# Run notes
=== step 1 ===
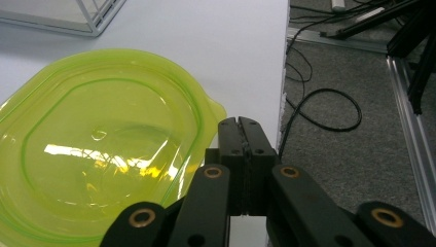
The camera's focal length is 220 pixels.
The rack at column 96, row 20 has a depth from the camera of 8.6 inches.
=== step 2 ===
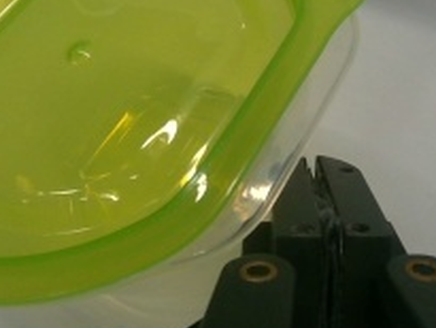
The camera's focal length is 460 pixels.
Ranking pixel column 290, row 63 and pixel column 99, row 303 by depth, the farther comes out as pixel column 290, row 63.
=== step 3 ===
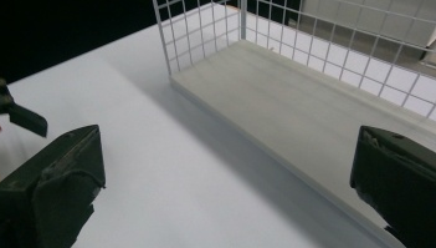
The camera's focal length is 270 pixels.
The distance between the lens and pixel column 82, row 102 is 15.2 inches.
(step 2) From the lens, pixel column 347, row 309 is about 3.0 inches away.
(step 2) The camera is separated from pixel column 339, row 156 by 5.7 inches.
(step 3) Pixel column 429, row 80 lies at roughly 14.7 inches from the camera.
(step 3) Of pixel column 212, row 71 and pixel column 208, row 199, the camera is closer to pixel column 208, row 199.
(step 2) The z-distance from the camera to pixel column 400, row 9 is 6.5 inches.
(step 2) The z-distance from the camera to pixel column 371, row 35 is 6.4 inches.
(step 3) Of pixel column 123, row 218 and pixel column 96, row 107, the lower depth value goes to pixel column 123, row 218.
